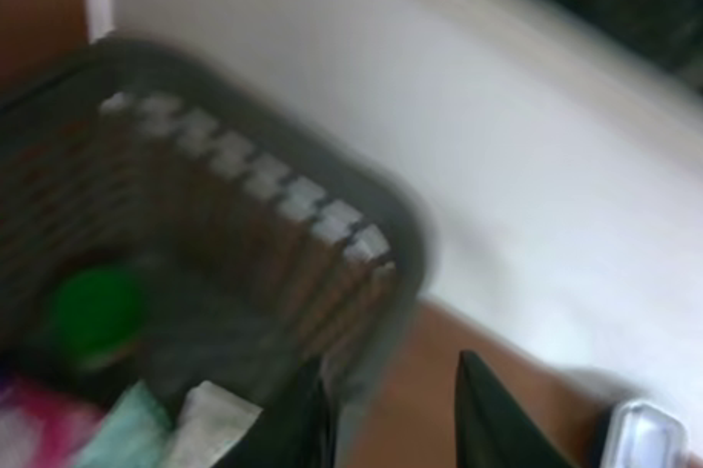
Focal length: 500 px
Straight-line range from the fingertips to the basket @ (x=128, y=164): 43.3 centimeters.
